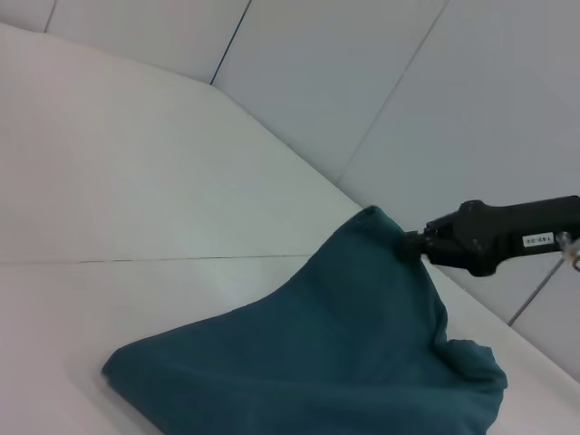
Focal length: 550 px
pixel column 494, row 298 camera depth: 33.6 inches
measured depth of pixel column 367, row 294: 20.3 inches
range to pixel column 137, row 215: 21.1 inches
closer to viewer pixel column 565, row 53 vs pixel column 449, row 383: pixel column 449, row 383
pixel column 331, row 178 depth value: 40.5 inches
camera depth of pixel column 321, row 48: 40.6 inches
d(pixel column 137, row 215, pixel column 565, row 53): 25.0 inches
